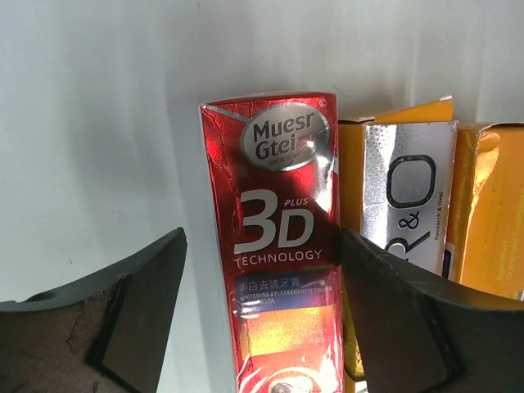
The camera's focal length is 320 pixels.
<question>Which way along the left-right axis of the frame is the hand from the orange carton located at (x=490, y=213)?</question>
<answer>Left</answer>
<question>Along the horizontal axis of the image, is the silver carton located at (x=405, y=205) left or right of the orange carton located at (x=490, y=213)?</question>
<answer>Left</answer>
